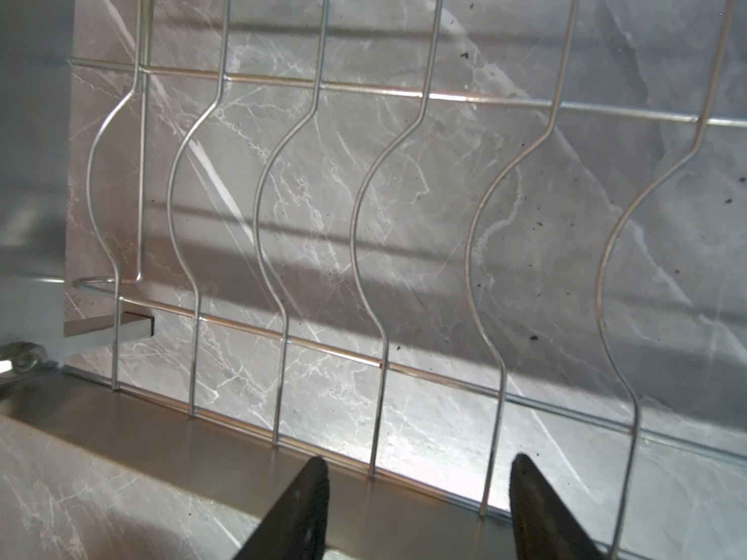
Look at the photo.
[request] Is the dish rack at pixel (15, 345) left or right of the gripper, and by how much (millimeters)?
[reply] Roughly 159 millimeters to the left.
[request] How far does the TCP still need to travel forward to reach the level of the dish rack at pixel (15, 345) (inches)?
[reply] Around 1.8 inches to go.
